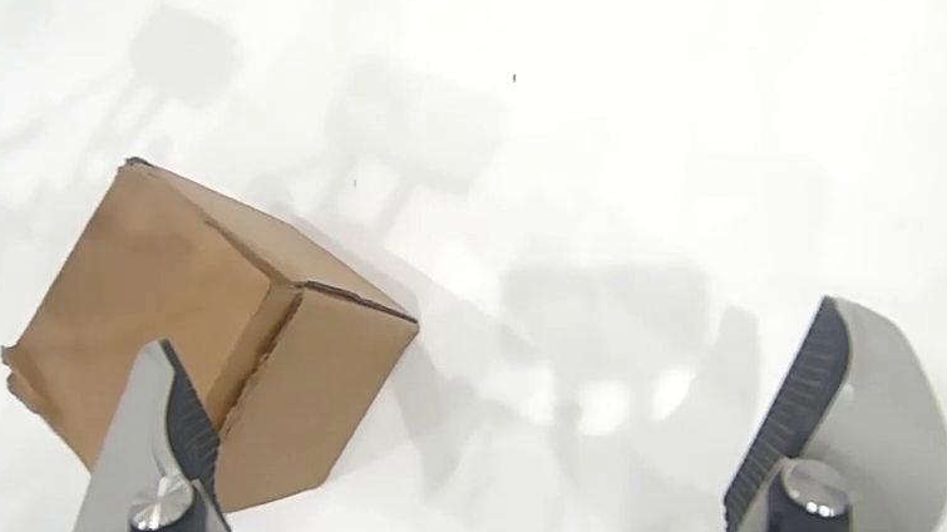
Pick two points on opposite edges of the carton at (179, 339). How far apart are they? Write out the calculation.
True size ~ 11.4 cm
Endpoints: (63, 265), (346, 447)
Size in the image = sqrt((346 - 63)**2 + (447 - 265)**2) = 336 px
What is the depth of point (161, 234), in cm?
17.0
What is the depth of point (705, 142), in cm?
21.4
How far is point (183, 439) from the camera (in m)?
0.095
